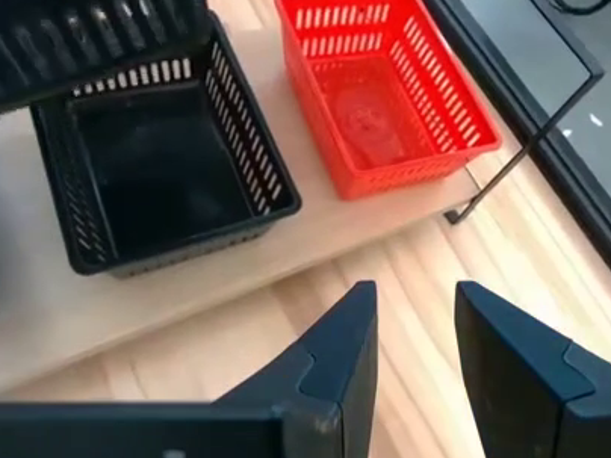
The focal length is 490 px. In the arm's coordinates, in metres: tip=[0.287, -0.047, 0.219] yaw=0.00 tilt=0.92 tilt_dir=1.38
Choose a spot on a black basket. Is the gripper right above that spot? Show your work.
Black basket: pixel (162, 167)
Spot straight below the gripper: (309, 419)
Error right in the image ≈ -0.106 m
Error up in the image ≈ 0.145 m
Image right, in the arm's axes = (cos(yaw), sin(yaw)) = (cos(0.00), sin(0.00)) = (1.000, 0.000)
Image up, in the arm's axes = (-sin(yaw), cos(yaw)) = (0.000, 1.000)
Move = error right × image right + error up × image up = -0.106 × (1.000, 0.000) + 0.145 × (0.000, 1.000) = (-0.106, 0.145) m
Goal = tip + move = (0.287, -0.047) + (-0.106, 0.145) = (0.181, 0.098) m
Distance to move = √((-0.106)² + 0.145²) = 0.180 m
Lined up (within 0.02 m)? 0.180 ≥ 0.02, so no
